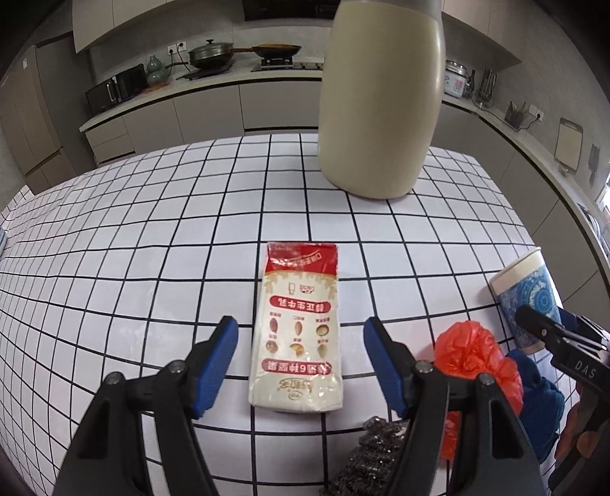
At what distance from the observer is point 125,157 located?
4.303 ft

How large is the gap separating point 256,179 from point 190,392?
245 mm

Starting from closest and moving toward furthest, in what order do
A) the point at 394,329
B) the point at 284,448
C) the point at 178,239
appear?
the point at 284,448 → the point at 394,329 → the point at 178,239

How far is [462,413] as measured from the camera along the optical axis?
57 mm

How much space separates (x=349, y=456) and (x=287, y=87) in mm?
1485

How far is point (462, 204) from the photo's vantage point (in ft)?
0.821

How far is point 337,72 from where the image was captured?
156 mm

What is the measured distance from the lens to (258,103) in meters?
1.154

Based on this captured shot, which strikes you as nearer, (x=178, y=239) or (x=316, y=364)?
(x=316, y=364)

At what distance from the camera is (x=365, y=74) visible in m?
0.142

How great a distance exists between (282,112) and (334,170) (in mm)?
1270

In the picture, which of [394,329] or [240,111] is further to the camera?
[240,111]

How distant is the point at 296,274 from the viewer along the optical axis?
150 mm

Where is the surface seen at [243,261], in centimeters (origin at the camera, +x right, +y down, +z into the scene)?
(-4.7, 0.2, 19.6)

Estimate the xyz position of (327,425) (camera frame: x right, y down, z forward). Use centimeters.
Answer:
(2.0, 10.8, 12.2)

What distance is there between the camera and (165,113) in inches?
43.53

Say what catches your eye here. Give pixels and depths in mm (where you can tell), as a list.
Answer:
- tiled table [133, 237]: 213 mm
- steel scourer [377, 454]
- cup [530, 301]
- tall cream thermos jug [381, 99]: 154 mm
- crumpled red plastic bag [472, 355]: 105 mm

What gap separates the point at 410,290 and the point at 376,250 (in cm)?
4.8
